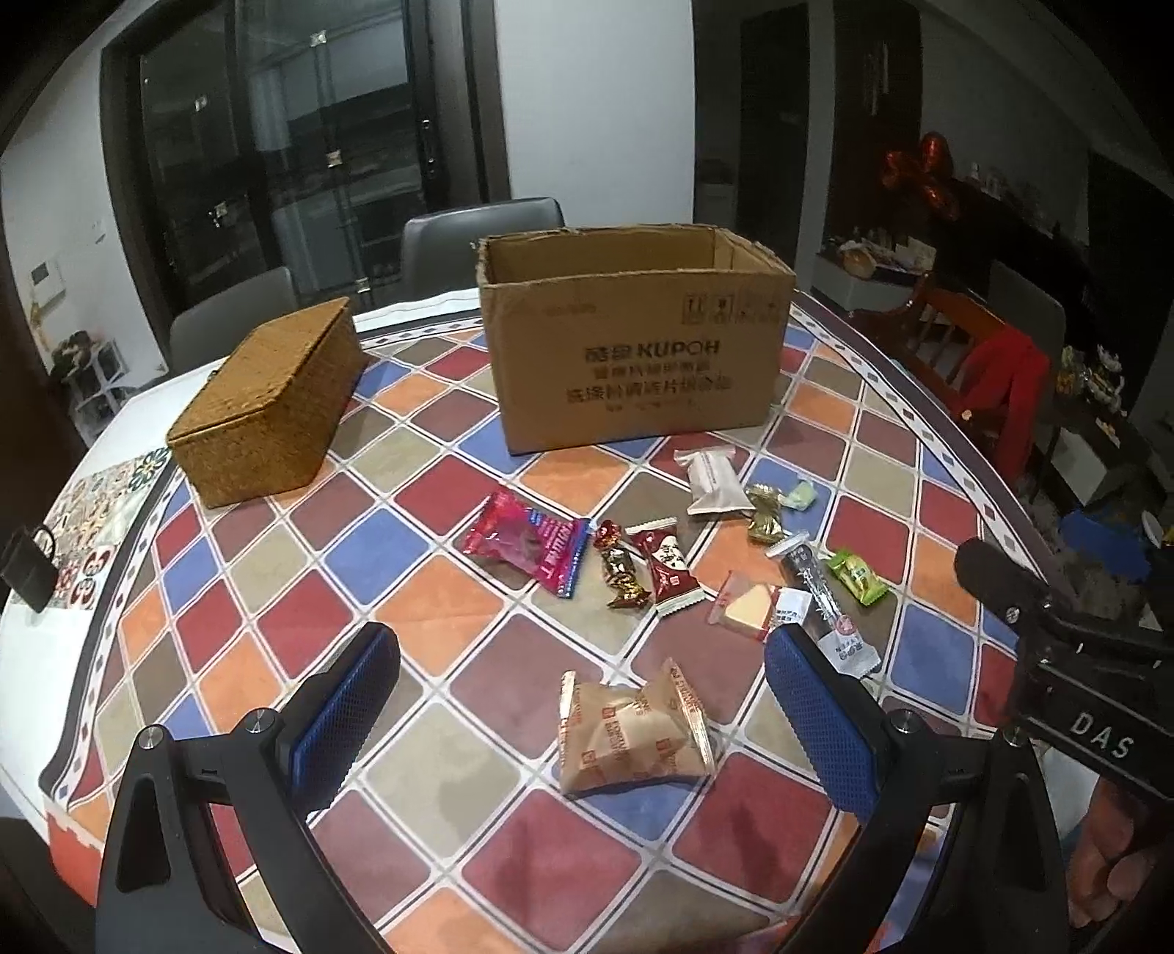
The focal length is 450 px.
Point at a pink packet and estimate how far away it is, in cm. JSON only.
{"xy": [544, 544], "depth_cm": 27.9}
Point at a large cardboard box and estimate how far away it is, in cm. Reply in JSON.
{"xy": [642, 329], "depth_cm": 30.1}
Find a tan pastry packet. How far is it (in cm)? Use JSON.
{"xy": [617, 733], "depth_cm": 18.5}
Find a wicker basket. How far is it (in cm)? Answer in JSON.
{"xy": [254, 432], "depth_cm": 31.3}
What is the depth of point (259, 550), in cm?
31.5
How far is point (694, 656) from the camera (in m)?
0.25
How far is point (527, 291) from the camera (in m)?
0.27
